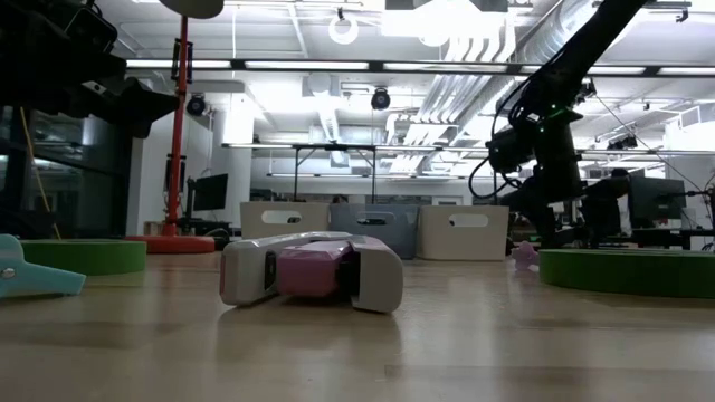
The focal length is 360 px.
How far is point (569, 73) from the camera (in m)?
0.562
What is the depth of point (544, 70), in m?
0.585
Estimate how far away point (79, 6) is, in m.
0.362
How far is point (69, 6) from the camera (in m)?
0.361
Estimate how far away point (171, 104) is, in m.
0.390
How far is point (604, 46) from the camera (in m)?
0.549
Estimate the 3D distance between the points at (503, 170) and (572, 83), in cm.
17.3
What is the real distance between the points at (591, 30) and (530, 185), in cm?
24.7
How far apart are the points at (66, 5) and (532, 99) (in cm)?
61.4
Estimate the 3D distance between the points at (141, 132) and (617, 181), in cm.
67.2
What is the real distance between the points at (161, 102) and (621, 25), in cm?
63.0
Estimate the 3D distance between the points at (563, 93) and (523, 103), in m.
0.060
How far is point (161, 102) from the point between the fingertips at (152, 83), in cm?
4.1
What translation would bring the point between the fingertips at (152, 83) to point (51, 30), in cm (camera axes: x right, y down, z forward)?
-6.2, -3.1, -4.3
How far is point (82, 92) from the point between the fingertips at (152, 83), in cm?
8.4
